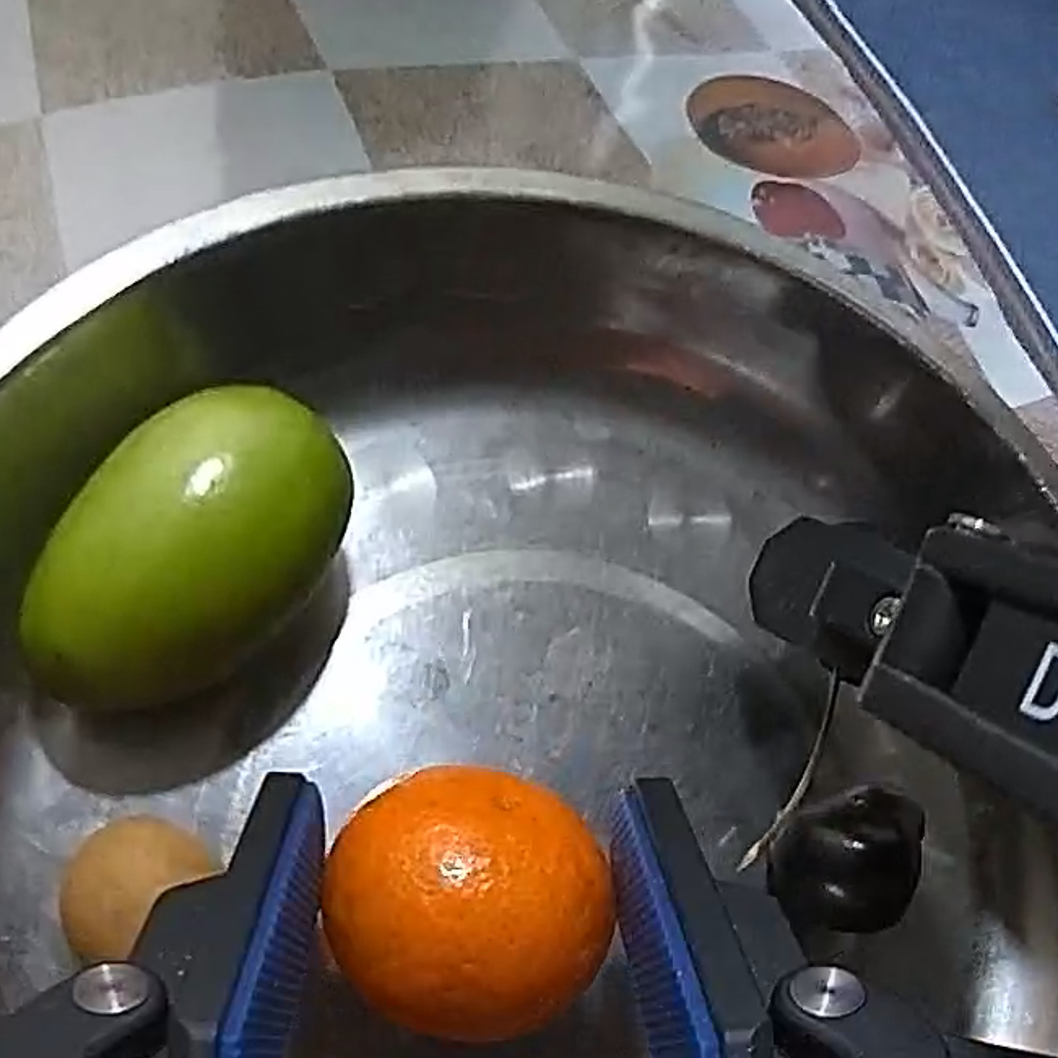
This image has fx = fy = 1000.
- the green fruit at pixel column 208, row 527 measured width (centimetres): 3.4
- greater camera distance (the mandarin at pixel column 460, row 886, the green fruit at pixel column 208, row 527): green fruit
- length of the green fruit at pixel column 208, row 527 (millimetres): 55
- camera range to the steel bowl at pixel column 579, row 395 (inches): 7.3
